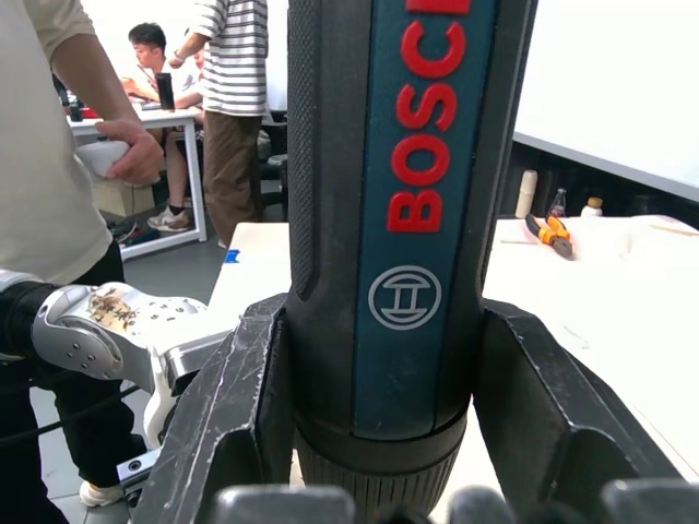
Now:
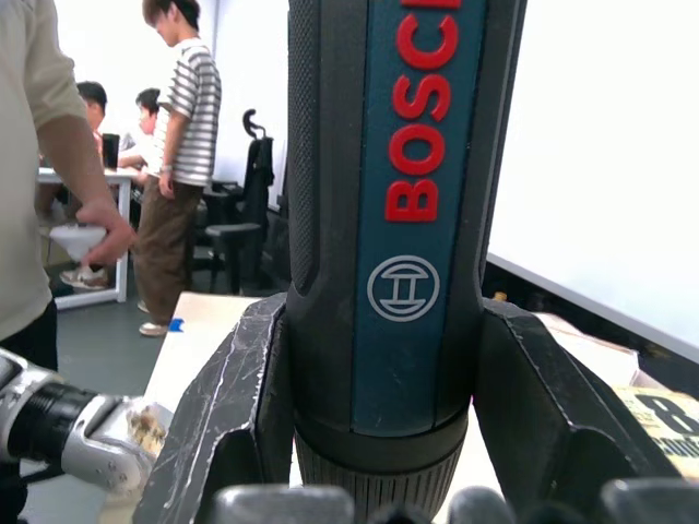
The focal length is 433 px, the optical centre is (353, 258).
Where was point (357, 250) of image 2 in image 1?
moved
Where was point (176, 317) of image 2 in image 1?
[232, 248]
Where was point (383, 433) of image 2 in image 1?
moved
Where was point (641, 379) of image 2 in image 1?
out of view
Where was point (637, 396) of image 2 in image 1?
out of view
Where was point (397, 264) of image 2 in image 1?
moved
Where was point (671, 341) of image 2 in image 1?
out of view
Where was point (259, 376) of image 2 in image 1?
on the gripper
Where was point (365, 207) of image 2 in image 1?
moved
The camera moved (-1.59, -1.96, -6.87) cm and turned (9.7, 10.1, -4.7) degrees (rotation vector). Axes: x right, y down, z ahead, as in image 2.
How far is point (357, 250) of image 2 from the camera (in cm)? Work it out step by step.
In image 1: it moved, so can't triangulate
Depth ≈ 6.7 cm
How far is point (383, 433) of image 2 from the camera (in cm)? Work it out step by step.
In image 1: it moved, so can't triangulate
Depth ≈ 8.0 cm
